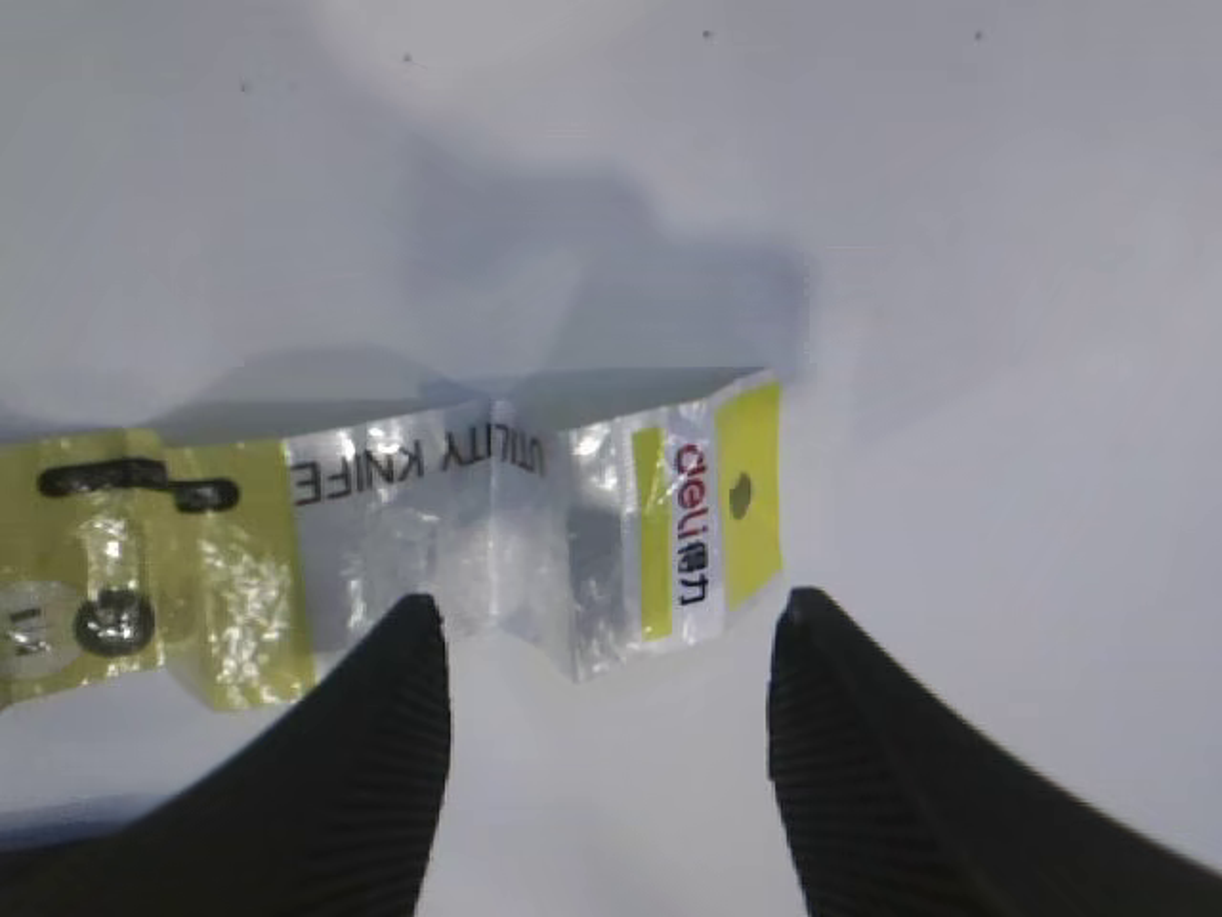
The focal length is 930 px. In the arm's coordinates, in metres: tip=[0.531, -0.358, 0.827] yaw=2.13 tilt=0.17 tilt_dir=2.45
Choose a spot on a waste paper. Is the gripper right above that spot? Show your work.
Waste paper: pixel (421, 545)
Where the gripper would land: (586, 561)
Offset right in the image ≈ -0.024 m
Offset up in the image ≈ -0.001 m
Image right, in the arm's axes = (cos(yaw), sin(yaw)) = (cos(2.13), sin(2.13)) = (-0.531, 0.848)
Image up, in the arm's axes = (-sin(yaw), cos(yaw)) = (-0.848, -0.531)
Move = offset right * image right + offset up * image up = -0.024 * (-0.531, 0.848) + (-0.001) * (-0.848, -0.531) = (0.014, -0.020) m
Target = tip + move = (0.531, -0.358) + (0.014, -0.020) = (0.545, -0.378) m
Distance to move = sqrt(0.014^2 + (-0.020)^2) = 0.024 m
Lined up (within 0.02 m)? 0.024 >= 0.02, so no
